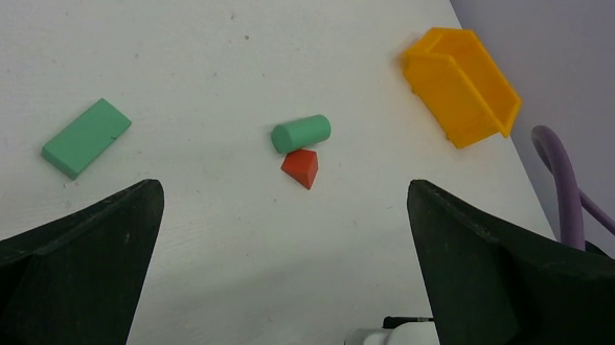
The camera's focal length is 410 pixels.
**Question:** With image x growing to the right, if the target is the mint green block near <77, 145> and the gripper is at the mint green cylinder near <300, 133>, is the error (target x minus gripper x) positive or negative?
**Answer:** negative

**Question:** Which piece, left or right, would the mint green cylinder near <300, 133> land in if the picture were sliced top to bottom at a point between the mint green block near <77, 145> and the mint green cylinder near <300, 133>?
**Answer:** right

